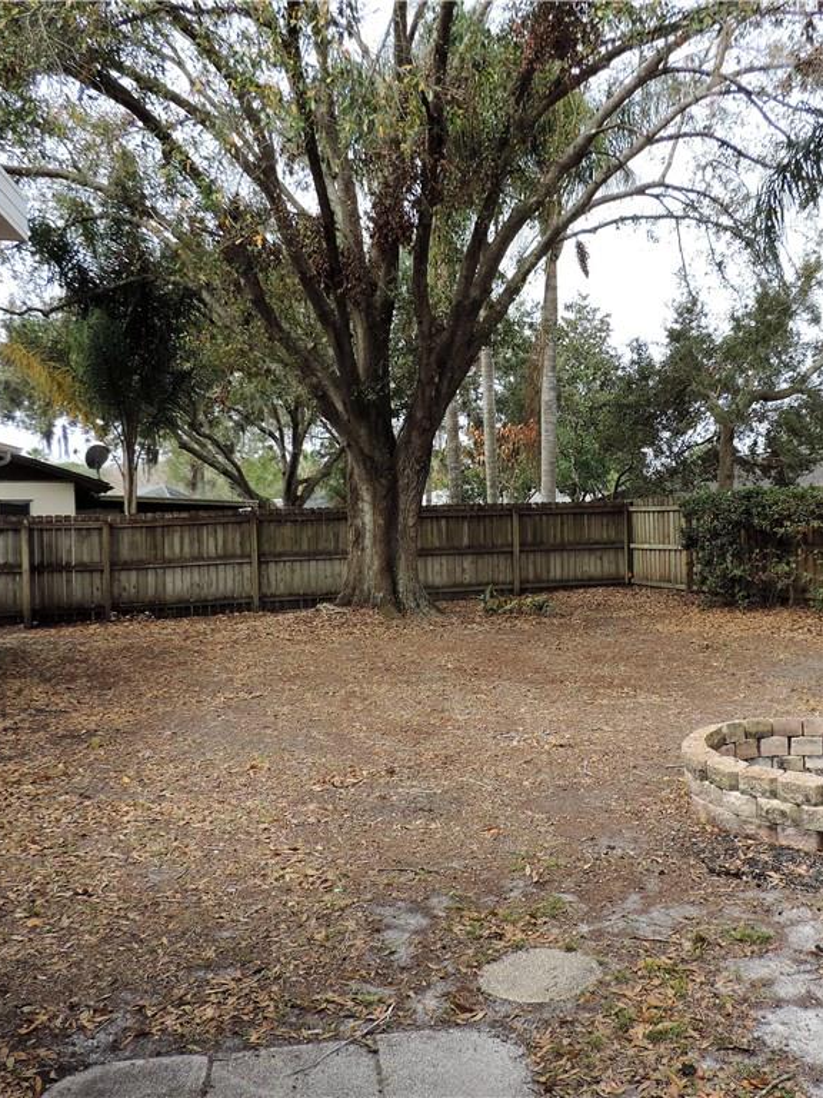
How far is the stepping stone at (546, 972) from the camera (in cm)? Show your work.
Edges: (478, 975), (600, 975)
Physical size ~ 39.0 cm
Size in the image = 600 - 478 = 122 px
Focal length ~ 1010 px
Depth = focal length * physical size / size in the image = 1010 * 39.0 / 122 = 322.9 cm
